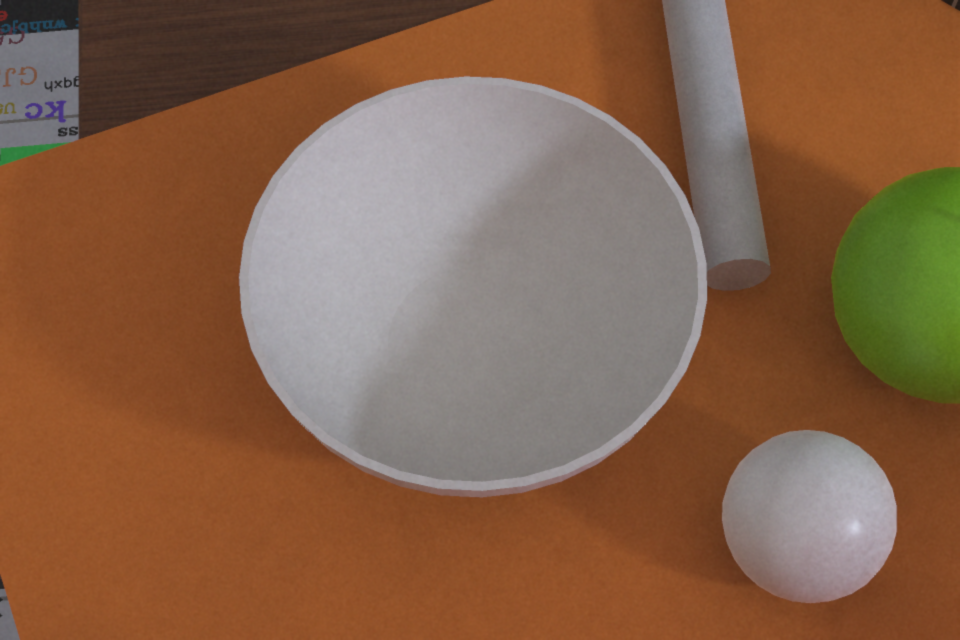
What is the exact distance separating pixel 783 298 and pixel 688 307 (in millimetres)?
72

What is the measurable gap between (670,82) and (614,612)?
8.62 inches

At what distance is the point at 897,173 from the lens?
0.629 meters

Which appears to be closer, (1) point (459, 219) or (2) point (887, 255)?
(2) point (887, 255)

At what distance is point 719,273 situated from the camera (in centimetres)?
59.1

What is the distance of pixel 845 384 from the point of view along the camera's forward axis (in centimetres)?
58.9

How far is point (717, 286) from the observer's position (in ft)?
1.971

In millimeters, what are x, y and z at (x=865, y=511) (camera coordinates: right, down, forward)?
(122, 60, 511)

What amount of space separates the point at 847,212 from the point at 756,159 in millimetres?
41

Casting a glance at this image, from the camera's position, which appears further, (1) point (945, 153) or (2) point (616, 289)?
(1) point (945, 153)

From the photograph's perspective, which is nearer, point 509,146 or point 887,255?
point 887,255

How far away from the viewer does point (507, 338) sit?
592 millimetres

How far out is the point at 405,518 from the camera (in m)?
0.565

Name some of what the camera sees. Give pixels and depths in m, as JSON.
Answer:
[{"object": "ball", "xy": [809, 516], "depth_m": 0.509}]

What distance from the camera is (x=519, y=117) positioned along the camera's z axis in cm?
58.4

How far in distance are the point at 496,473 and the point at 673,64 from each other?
0.611 feet

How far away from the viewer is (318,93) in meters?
0.643

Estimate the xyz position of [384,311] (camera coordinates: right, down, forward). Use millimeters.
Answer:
(-35, -3, 595)
